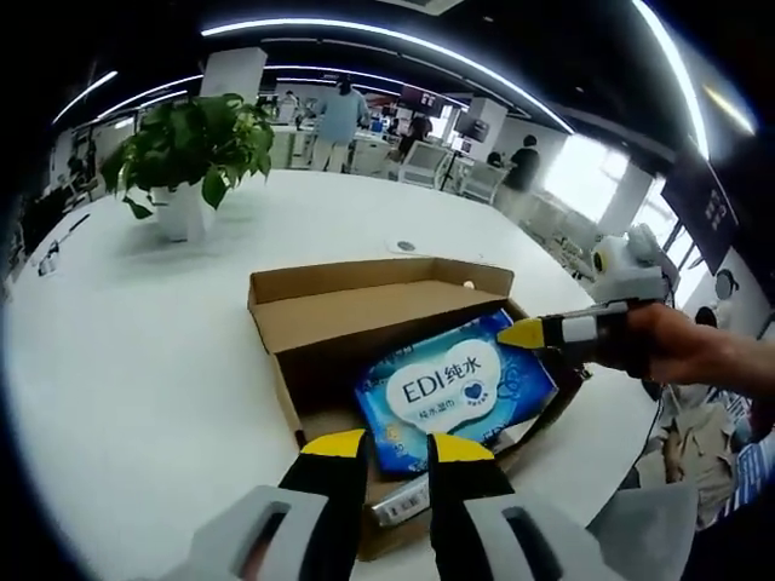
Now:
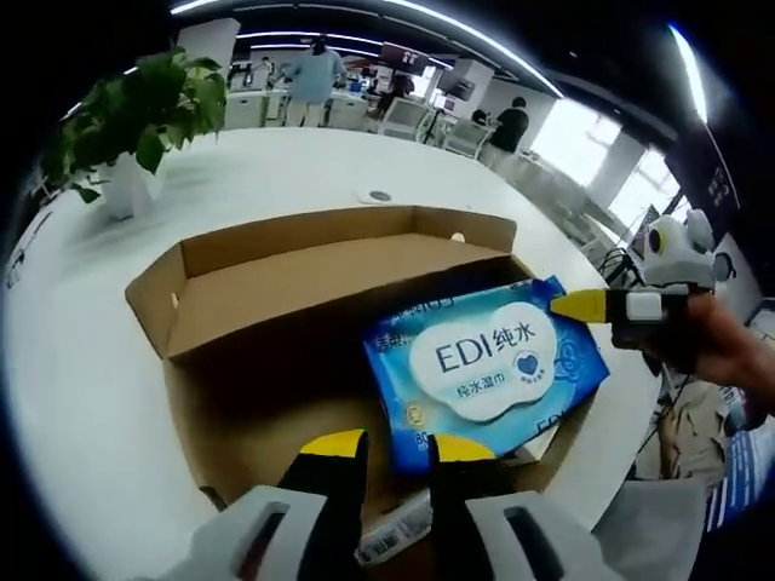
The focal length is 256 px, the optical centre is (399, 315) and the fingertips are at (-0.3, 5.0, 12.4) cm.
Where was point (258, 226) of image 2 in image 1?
[312, 270]
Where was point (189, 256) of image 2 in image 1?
[258, 287]
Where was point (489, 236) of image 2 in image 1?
[492, 283]
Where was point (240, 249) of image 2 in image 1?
[298, 286]
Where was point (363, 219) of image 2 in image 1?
[393, 268]
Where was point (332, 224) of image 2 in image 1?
[369, 271]
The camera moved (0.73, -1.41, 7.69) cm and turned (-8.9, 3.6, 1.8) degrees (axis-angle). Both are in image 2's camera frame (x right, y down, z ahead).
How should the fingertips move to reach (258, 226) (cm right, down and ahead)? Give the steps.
Match in image 1: (312, 270)
Lens distortion: too large to triangulate
Depth ≈ 21.3 cm
Right of the camera ≈ -13.8 cm
Down from the camera ≈ -8.8 cm
From the fingertips = (right, down, depth) - fingertips = (-13.8, -8.8, 21.3) - (-0.3, 5.0, 12.4) = (-13.5, -13.8, 8.9) cm
Between the fingers? no
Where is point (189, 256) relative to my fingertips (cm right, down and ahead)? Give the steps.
Match in image 1: (258, 287)
Lens distortion: too large to triangulate
Depth ≈ 17.4 cm
Right of the camera ≈ -19.6 cm
Down from the camera ≈ -5.6 cm
From the fingertips = (right, down, depth) - fingertips = (-19.6, -5.6, 17.4) - (-0.3, 5.0, 12.4) = (-19.3, -10.6, 5.0) cm
Between the fingers? no
